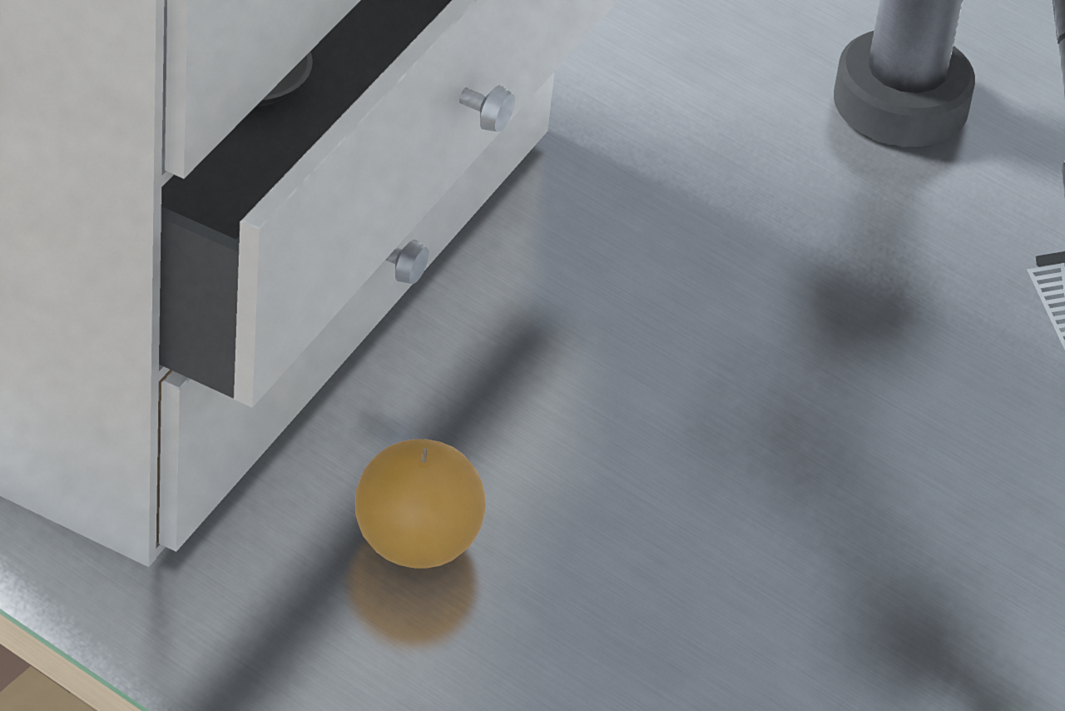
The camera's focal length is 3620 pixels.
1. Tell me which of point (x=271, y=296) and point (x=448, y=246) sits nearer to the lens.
point (x=271, y=296)
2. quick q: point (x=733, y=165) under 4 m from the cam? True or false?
true
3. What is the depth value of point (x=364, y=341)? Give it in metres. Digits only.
2.28
